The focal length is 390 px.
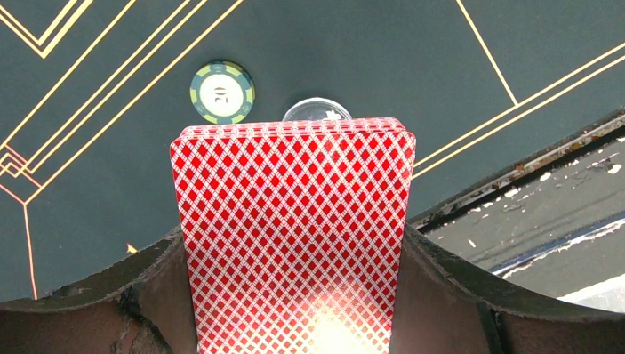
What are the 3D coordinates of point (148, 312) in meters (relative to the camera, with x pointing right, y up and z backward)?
(-0.032, -0.026, -0.073)

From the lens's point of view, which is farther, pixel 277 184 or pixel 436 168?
pixel 436 168

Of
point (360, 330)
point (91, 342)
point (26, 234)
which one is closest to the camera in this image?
point (91, 342)

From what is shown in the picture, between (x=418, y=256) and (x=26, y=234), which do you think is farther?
(x=26, y=234)

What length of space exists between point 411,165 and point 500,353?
0.053m

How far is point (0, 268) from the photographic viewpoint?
348 millimetres

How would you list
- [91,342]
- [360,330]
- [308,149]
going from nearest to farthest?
[91,342]
[308,149]
[360,330]

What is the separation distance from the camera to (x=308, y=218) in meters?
0.106

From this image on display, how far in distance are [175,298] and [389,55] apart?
188 mm

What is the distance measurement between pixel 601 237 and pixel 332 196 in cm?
28.0

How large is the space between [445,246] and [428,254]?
0.218 metres

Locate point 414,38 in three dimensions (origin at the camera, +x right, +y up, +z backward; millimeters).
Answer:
(59, 80, -223)

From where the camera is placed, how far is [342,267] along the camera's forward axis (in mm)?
112

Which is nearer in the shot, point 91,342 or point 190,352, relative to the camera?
point 91,342

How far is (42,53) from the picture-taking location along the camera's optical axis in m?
0.240

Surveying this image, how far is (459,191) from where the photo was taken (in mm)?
275

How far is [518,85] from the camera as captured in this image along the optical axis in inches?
9.18

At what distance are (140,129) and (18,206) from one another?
14.3 centimetres

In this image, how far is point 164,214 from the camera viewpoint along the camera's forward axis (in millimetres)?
303

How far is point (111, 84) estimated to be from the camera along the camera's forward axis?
0.248 meters

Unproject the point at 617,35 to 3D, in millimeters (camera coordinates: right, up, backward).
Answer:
(170, 79, -215)

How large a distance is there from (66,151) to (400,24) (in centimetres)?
24.9

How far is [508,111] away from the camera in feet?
0.794
